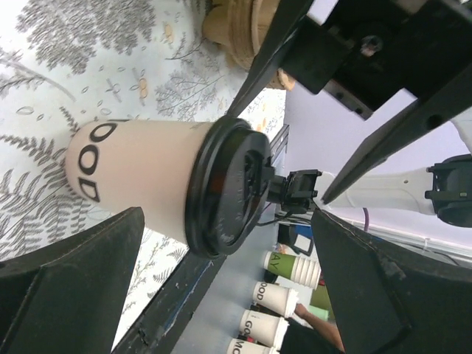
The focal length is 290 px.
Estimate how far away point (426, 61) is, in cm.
17.6
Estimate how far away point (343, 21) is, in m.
0.20
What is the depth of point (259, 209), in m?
0.21
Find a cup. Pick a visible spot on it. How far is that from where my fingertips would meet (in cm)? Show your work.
Where the fingertips would meet: pixel (227, 214), depth ≈ 14.9 cm
Cup: pixel (279, 299), depth ≈ 87.6 cm
Ahead = object depth - fingertip depth = 87.6 - 14.9 = 72.7 cm
Right of the fingertips ≈ 15.0 cm
Down from the fingertips ≈ 34.5 cm
Total distance = √(ahead² + right² + down²) = √(72.7² + 15.0² + 34.5²) = 81.9 cm
